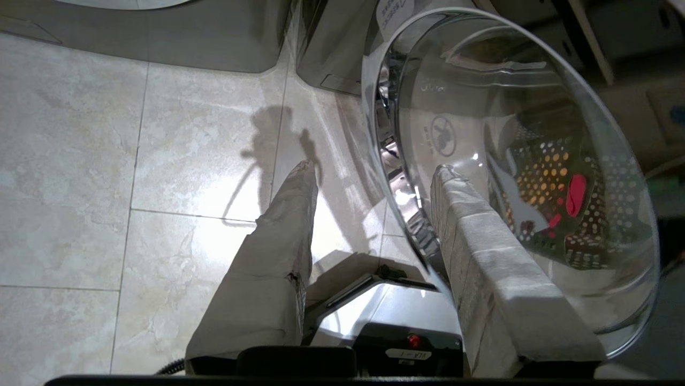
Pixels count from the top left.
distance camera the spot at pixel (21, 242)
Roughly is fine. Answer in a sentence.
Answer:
The camera's distance to the spot at pixel (21, 242) comes out to 0.84 m.
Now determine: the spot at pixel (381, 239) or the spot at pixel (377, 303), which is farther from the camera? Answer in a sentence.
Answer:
Of the spot at pixel (381, 239) and the spot at pixel (377, 303), the one farther from the camera is the spot at pixel (381, 239).
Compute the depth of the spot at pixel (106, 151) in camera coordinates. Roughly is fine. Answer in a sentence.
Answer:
The spot at pixel (106, 151) sits 0.87 m from the camera.
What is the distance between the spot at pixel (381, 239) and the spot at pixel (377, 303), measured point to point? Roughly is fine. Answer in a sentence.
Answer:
The straight-line distance between the spot at pixel (381, 239) and the spot at pixel (377, 303) is 0.33 m.
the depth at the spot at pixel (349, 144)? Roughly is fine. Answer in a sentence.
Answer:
Seen from the camera, the spot at pixel (349, 144) lies at a depth of 1.01 m.
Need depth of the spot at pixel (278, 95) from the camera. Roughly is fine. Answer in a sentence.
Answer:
The depth at the spot at pixel (278, 95) is 0.95 m.
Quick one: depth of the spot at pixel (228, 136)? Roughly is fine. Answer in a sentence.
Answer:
The depth of the spot at pixel (228, 136) is 0.93 m.
